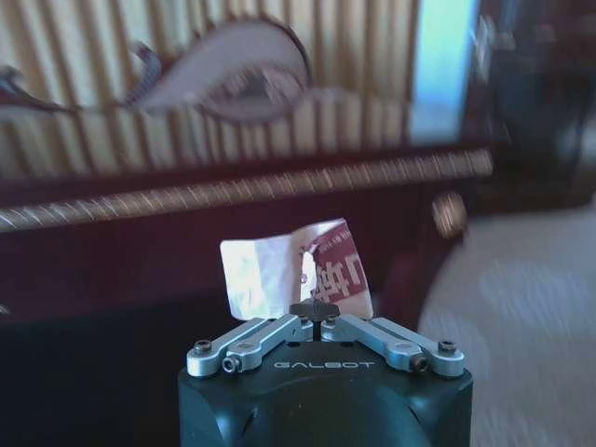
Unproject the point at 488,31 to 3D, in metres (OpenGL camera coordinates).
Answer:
(0.889, 0.891, -1.655)

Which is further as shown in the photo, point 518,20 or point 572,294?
point 518,20

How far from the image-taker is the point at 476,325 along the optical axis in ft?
4.209

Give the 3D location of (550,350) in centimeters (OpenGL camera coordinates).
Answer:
(82.6, -40.4, -116.3)

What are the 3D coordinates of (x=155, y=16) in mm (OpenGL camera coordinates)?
(-793, 1193, -2057)

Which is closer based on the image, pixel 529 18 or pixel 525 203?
pixel 529 18

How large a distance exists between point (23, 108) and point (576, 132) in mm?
2689

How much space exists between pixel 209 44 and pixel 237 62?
0.163 metres

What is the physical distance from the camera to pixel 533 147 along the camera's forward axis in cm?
190.1

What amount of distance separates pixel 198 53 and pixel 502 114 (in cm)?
152.2

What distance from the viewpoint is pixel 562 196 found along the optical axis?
2038 millimetres

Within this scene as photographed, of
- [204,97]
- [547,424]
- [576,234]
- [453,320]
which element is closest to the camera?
[547,424]

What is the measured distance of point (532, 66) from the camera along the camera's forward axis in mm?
1725

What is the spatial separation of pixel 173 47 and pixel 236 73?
0.822 m

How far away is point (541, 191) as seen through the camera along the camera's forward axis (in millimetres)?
2008

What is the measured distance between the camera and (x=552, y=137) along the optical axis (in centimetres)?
188.8

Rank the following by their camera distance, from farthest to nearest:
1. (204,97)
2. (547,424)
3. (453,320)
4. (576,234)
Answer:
(576,234)
(204,97)
(453,320)
(547,424)

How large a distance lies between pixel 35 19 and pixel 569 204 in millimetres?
3112

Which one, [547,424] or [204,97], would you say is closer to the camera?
[547,424]

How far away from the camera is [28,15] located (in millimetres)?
1919

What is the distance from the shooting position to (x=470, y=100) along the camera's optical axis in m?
1.784

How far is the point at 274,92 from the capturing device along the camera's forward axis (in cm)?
160.5

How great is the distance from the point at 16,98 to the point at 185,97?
2.479 ft
